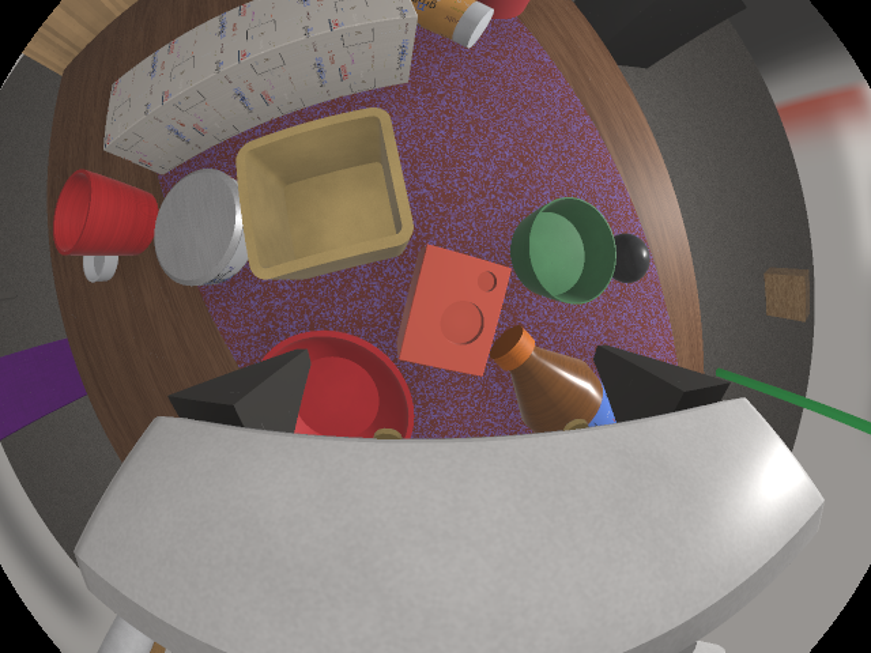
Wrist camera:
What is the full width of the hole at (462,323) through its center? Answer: 3 cm.
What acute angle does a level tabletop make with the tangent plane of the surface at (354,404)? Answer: 0 degrees.
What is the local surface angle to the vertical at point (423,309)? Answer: 90 degrees.
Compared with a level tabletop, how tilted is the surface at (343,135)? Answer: 90 degrees.
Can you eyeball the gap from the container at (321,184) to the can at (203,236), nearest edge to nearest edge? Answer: 2 cm.
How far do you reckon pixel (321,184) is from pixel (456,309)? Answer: 13 cm.
